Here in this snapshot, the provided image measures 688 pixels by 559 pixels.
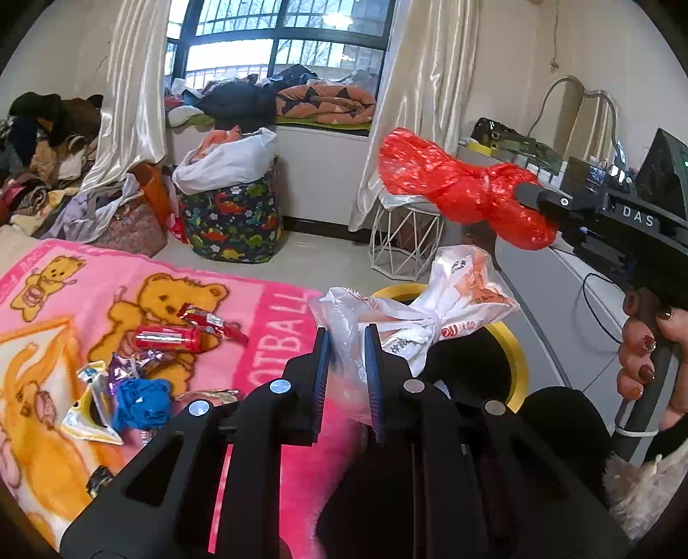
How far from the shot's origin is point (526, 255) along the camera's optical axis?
0.640m

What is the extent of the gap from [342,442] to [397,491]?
0.274 ft

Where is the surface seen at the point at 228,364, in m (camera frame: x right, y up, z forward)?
(-0.138, -0.109, 0.281)

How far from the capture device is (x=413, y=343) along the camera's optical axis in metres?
0.132

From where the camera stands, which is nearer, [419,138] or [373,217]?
[419,138]

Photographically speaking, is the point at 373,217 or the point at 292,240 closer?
the point at 373,217

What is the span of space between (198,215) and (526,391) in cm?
128.8

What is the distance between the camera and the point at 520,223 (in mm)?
152

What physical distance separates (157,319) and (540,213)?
0.440 m

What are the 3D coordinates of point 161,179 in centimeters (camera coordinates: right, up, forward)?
(-115.0, 59.4, 130.6)

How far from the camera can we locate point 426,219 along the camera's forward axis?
122.0 centimetres

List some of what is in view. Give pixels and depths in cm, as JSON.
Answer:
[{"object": "pink blanket", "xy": [128, 301], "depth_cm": 29.6}, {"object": "white bag", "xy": [430, 318], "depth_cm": 14.4}]

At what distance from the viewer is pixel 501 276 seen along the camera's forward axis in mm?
770

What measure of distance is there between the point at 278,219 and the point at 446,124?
0.979 metres

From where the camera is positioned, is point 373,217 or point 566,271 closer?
point 566,271

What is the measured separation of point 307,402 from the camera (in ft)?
0.235

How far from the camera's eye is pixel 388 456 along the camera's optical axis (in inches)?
8.91

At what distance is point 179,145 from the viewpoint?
4.326ft
